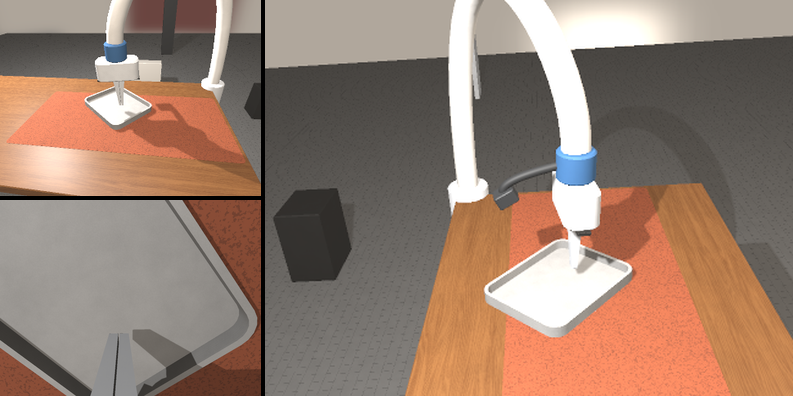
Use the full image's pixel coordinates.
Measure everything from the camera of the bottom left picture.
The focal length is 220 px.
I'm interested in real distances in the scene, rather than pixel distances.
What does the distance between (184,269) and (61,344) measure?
12.1cm

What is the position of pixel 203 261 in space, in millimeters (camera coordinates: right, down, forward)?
(54, -27, 161)

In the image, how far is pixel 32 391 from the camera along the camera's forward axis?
0.219 m

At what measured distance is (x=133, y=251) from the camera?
15.7cm

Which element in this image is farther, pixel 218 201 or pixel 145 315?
pixel 145 315

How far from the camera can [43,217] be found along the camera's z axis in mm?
145

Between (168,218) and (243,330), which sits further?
(243,330)

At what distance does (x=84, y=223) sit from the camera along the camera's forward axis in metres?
0.148

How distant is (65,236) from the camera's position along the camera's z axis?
0.151 metres

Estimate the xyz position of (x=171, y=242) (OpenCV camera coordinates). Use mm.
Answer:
(29, -39, 155)

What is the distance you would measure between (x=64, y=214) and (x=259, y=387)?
24.2 cm

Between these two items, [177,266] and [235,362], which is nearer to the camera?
[177,266]

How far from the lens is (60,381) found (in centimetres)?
19.1

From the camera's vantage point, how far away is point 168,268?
0.163m

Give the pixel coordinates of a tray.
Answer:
(114,288)

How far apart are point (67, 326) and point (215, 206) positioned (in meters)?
0.144

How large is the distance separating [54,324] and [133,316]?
0.216 ft

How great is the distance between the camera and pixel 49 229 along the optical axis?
0.488 feet
